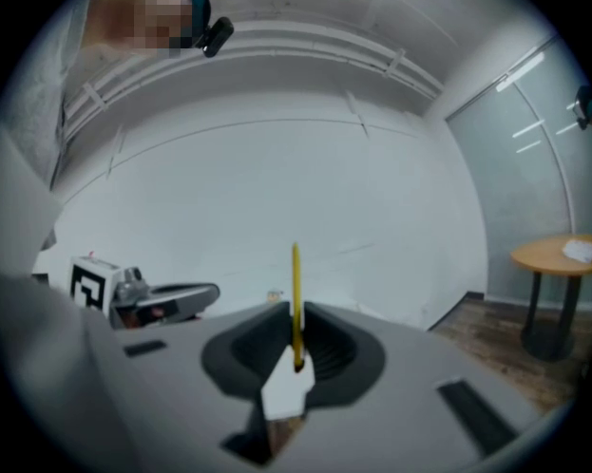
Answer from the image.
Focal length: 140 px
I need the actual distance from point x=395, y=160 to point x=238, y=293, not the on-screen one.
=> 167.4 centimeters
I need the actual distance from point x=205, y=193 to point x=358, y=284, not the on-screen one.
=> 119.1 centimeters
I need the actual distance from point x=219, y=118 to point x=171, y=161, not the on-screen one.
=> 52.4 centimeters
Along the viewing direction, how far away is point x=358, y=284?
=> 90.8 centimeters
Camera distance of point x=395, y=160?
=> 106.7 centimeters
